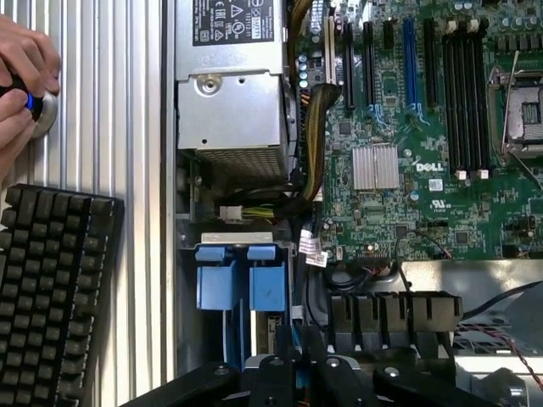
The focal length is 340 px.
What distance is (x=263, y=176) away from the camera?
30.4cm

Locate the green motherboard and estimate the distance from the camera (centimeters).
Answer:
(407,127), 33.3 centimeters

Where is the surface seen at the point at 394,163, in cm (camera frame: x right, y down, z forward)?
(11.9, -4.3, 32.2)

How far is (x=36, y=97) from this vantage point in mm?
363

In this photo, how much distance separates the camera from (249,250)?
197 millimetres

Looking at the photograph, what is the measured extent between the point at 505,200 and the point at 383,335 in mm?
189

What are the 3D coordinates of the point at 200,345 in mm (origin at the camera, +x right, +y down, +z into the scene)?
(-49, 95, 230)

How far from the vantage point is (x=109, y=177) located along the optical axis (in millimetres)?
380

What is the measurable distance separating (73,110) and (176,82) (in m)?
0.256

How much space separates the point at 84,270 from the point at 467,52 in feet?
1.463

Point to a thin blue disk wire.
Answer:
(294, 337)

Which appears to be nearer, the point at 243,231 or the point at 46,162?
the point at 243,231

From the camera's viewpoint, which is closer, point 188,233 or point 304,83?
point 188,233

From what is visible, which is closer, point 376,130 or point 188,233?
point 188,233

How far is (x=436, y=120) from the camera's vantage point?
0.331m

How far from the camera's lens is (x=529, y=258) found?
31.5 centimetres

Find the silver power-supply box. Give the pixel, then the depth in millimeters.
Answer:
(230,85), 201 millimeters

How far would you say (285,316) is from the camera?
20.2cm

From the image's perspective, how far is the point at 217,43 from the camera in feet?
0.660

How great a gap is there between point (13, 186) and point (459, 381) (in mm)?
458

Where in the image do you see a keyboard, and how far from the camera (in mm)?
[55, 289], 336 mm
